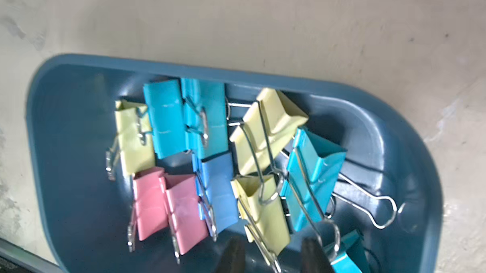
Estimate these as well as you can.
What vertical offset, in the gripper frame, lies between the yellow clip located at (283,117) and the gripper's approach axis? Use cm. Up 0.2 cm
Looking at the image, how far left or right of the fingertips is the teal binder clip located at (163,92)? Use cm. Left 8.1 cm
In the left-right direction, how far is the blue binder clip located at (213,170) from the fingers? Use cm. Left 4.3 cm
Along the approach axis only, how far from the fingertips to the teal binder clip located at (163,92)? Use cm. Approx. 11.6 cm
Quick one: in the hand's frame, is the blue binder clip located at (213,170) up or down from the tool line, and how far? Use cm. Down 3.9 cm
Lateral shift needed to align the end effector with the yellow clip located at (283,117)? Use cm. Right 0.6 cm
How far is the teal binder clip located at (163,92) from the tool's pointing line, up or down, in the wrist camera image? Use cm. Up 0.6 cm
